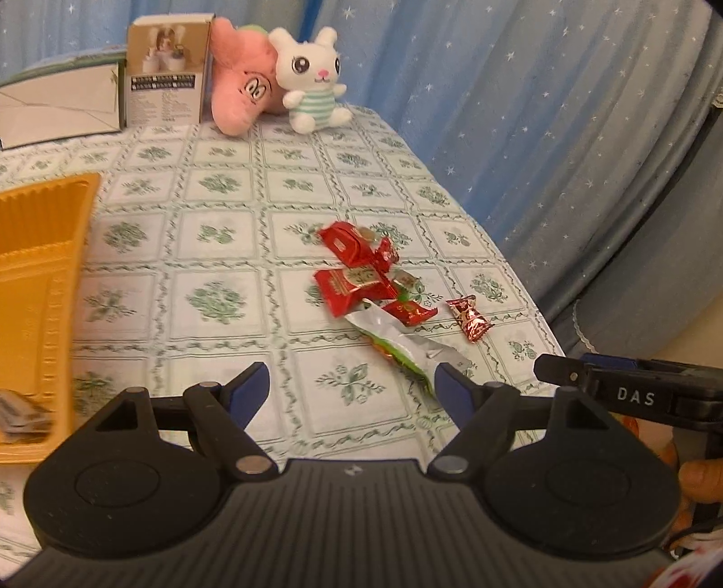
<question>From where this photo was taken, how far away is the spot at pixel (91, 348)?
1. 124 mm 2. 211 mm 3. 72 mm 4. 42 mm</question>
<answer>2</answer>
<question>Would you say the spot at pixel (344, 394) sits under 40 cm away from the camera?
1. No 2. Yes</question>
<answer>2</answer>
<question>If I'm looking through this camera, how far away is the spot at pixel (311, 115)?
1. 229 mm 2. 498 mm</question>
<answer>2</answer>
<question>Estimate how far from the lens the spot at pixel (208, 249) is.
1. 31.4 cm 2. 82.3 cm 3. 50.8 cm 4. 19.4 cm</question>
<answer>1</answer>
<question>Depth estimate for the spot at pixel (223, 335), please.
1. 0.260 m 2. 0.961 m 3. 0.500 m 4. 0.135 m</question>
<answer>1</answer>
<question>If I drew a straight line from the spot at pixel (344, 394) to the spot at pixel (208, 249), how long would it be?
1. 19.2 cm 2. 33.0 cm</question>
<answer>1</answer>
